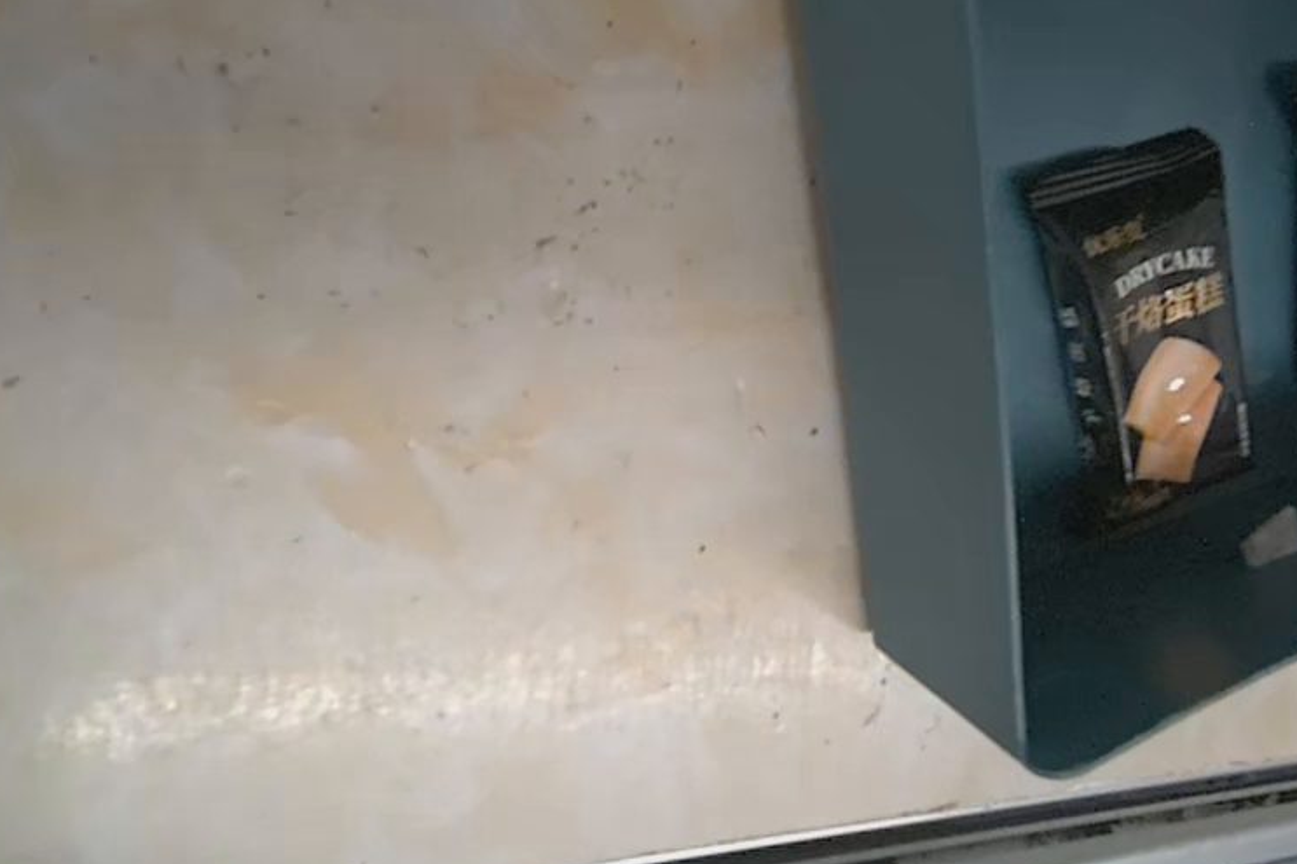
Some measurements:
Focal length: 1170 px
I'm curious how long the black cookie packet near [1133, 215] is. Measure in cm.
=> 7.7 cm
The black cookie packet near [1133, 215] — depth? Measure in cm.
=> 26.0 cm
